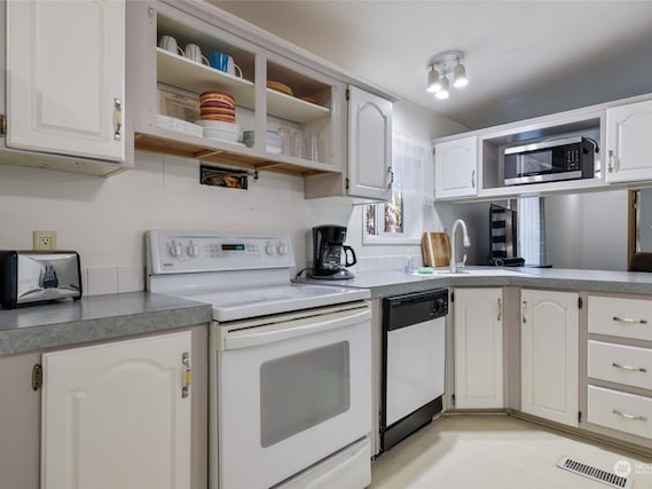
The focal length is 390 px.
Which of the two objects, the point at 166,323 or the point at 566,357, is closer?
the point at 166,323

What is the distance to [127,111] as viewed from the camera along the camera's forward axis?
139 centimetres

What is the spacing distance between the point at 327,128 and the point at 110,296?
1387mm

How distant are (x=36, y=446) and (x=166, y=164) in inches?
46.6

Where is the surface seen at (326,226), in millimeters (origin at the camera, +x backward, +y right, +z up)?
(-2268, 1, 107)

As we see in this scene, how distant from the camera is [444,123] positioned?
3.51 metres

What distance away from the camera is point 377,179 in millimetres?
2376

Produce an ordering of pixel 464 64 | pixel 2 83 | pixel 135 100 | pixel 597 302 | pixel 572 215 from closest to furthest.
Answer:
pixel 2 83
pixel 135 100
pixel 597 302
pixel 464 64
pixel 572 215

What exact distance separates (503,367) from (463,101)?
2.05 m

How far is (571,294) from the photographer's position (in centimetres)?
217

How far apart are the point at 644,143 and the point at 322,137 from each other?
1.93 meters

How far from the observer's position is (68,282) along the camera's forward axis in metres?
1.31

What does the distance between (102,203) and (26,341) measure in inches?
30.5

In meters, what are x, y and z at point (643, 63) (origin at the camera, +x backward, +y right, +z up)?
(-2.43, 2.02, 1.15)

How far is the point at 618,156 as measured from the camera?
2.40 metres

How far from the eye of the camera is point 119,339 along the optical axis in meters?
1.10

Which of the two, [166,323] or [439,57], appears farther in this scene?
[439,57]

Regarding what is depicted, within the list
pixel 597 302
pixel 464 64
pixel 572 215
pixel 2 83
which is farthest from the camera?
pixel 572 215

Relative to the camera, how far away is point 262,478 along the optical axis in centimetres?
135

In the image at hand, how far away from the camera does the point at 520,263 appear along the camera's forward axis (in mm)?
3299

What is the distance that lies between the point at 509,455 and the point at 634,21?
234 cm

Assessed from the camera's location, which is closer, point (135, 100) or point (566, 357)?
point (135, 100)

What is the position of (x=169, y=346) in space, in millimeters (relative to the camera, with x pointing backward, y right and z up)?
(-1196, -480, -312)
